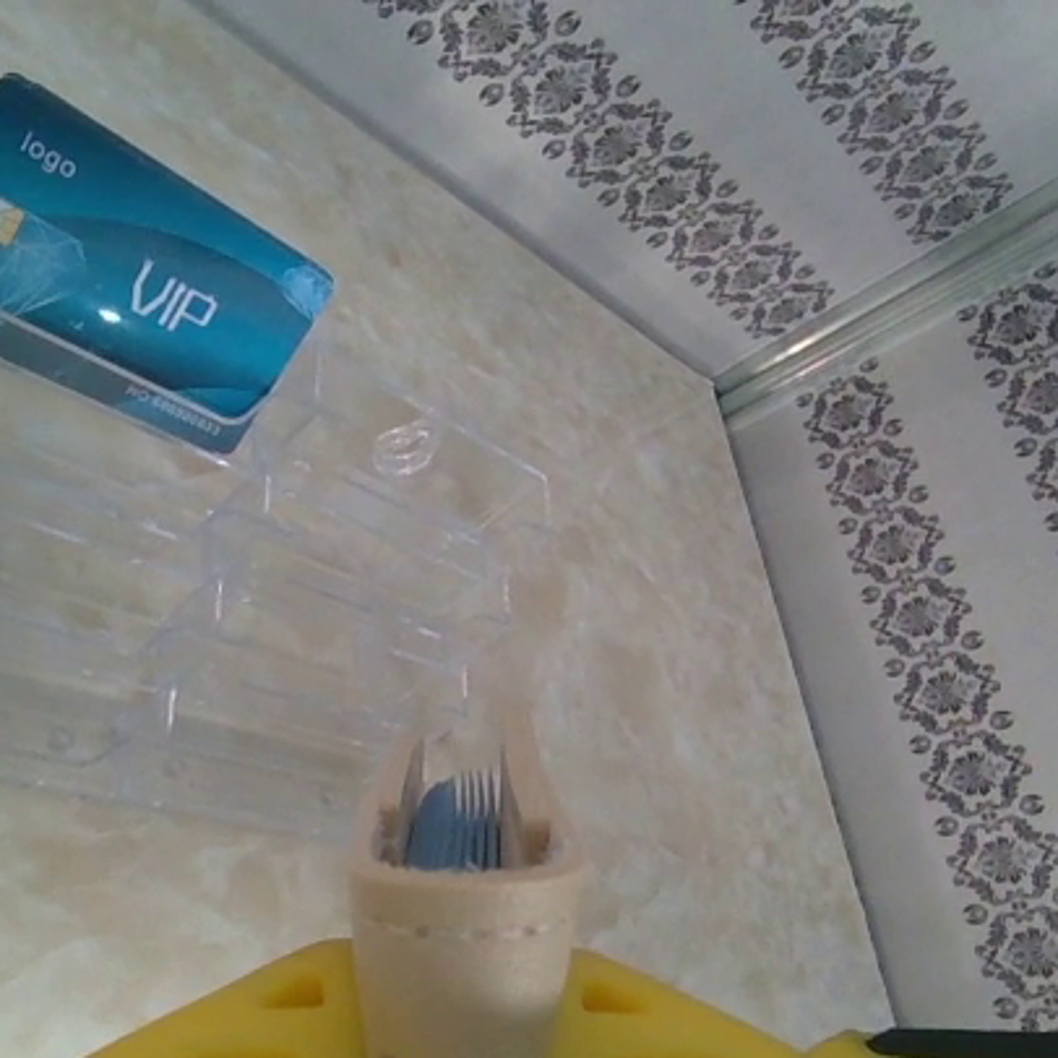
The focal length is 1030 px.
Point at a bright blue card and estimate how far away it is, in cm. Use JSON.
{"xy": [121, 261], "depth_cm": 23.5}
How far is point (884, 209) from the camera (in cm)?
72.1
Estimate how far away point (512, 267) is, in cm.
62.4
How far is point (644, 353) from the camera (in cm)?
73.4
